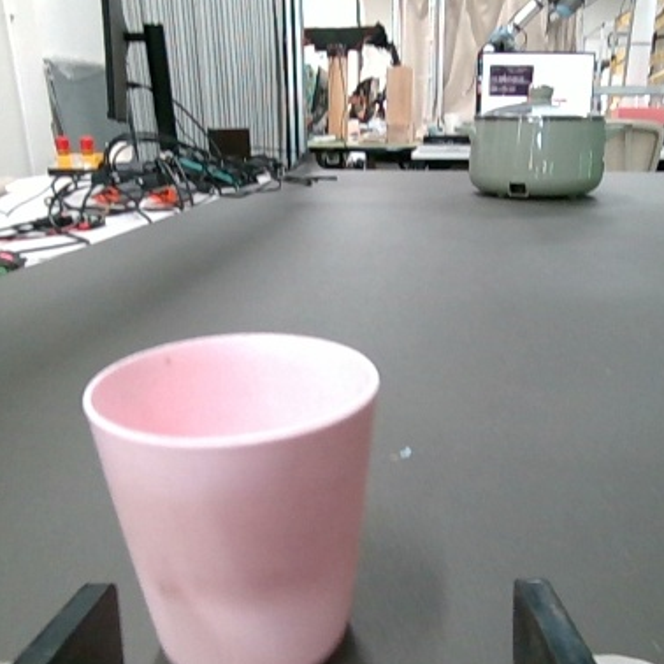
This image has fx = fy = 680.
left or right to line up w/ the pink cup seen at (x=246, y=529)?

The answer is left.

